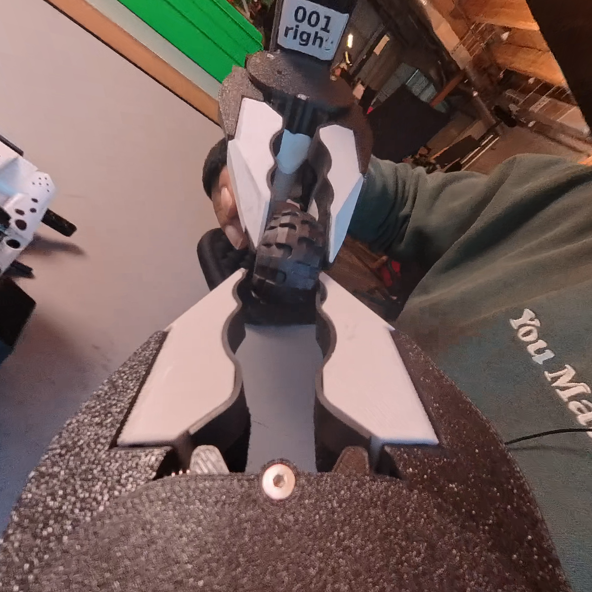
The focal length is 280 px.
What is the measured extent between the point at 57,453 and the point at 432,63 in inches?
263.45

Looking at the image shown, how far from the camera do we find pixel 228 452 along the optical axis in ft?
0.612

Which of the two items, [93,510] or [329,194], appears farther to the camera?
[329,194]

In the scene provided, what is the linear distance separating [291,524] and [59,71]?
1.632ft

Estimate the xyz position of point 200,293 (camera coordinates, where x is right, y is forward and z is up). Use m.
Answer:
(-0.090, 0.262, 0.002)

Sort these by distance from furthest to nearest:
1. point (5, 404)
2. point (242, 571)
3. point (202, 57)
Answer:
point (202, 57), point (5, 404), point (242, 571)

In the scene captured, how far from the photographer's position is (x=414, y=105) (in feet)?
3.767

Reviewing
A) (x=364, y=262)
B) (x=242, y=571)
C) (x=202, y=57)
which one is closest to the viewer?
(x=242, y=571)

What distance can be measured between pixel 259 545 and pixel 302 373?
0.242m

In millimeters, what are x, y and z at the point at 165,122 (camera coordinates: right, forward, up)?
(-193, 419, 257)

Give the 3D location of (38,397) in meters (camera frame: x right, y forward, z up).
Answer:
(-0.139, 0.146, -0.055)

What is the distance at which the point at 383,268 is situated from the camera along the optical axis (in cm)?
275.0

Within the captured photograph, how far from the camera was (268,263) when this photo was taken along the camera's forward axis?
0.113 m

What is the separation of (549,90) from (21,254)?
6644 millimetres

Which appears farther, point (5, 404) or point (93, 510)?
point (5, 404)

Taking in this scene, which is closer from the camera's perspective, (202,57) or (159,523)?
(159,523)

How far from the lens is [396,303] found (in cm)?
214.0

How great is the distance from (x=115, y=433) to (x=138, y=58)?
616 millimetres

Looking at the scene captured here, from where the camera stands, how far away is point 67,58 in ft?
1.168

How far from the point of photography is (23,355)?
15.3 cm

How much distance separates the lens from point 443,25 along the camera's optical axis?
4691mm

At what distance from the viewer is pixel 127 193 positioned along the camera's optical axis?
28.1cm

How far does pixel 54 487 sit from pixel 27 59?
1.517 feet
